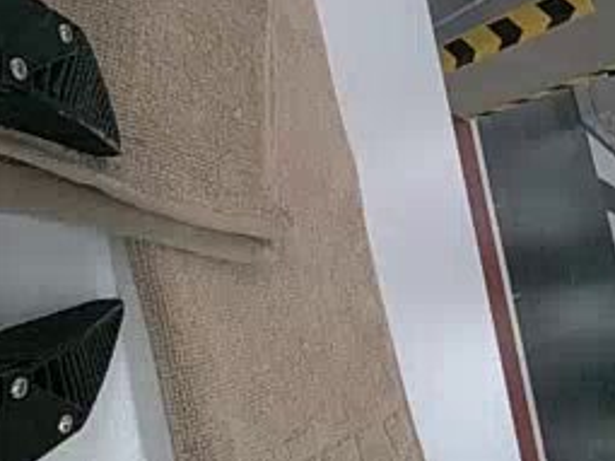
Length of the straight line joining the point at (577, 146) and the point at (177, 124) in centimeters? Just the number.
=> 621
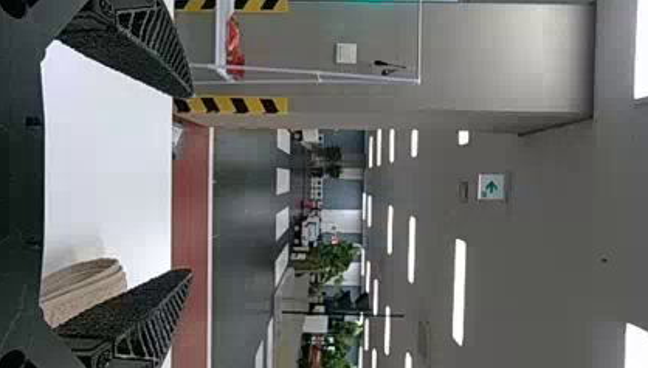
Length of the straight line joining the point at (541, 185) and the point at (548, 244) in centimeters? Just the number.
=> 44
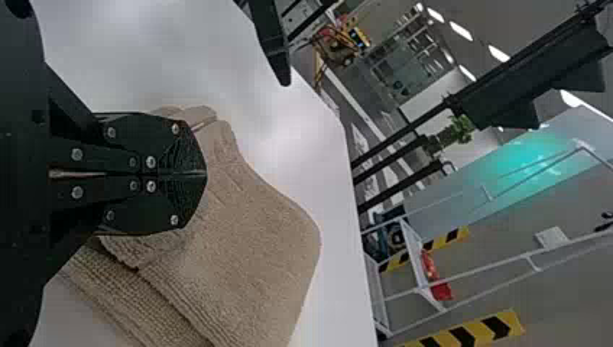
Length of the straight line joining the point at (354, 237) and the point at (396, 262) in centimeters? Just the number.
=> 202
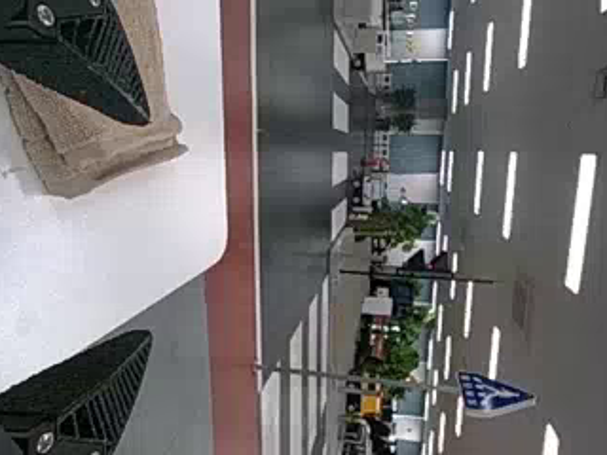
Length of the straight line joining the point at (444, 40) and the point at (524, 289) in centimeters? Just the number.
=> 1055
